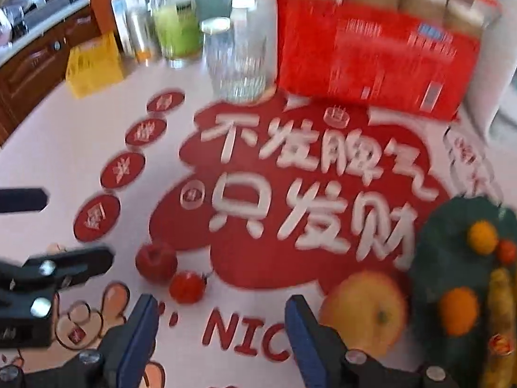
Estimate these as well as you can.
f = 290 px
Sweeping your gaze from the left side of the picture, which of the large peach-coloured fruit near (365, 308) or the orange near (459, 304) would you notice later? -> the orange
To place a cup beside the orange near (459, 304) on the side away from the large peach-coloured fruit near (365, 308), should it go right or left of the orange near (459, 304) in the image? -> right
